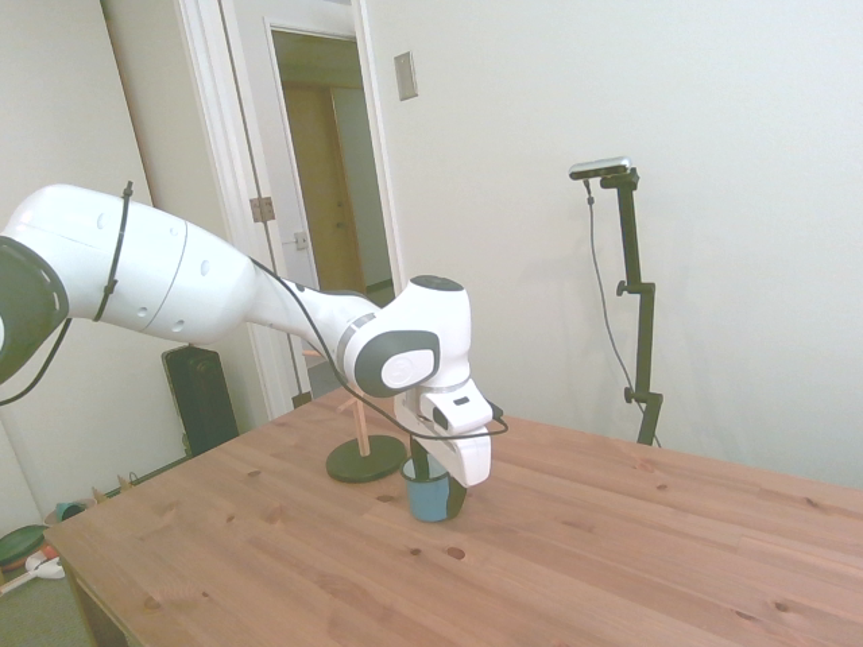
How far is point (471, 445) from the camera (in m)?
0.661
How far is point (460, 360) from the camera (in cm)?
67.6
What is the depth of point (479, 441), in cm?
66.7
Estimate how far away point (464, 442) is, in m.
0.658
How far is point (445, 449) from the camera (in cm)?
70.6
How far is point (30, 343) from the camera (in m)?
0.356
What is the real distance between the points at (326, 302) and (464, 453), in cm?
25.5
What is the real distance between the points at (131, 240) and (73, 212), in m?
0.042
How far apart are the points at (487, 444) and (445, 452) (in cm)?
6.5
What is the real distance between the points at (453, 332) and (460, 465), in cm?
17.3
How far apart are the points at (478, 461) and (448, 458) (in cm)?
5.1
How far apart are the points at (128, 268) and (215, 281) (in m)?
0.066
